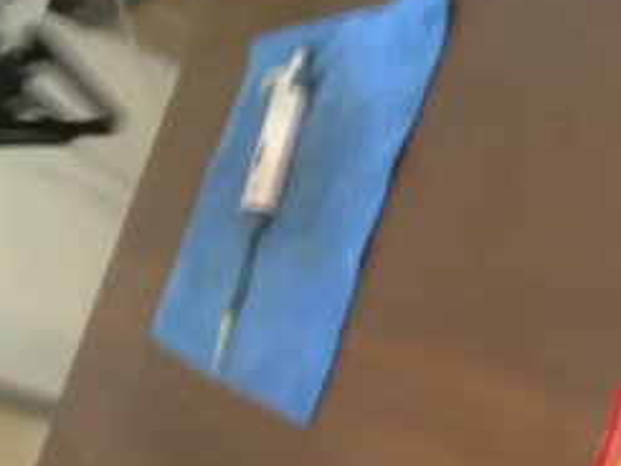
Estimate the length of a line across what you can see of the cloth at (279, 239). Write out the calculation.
Real size ≈ 31.0 cm
Opposite edges: (229, 383), (359, 10)
Apparent size = sqrt((359 - 229)^2 + (383 - 10)^2) = 395 px
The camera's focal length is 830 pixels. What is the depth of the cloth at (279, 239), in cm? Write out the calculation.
Depth = focal length * real size / apparent size = 830 * 31.0 / 395 = 65.1 cm
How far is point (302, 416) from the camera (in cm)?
53.9
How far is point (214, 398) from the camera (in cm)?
65.5
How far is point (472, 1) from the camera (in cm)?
53.6
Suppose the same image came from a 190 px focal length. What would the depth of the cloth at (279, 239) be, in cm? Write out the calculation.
Depth = focal length * real size / apparent size = 190 * 31.0 / 395 = 14.9 cm
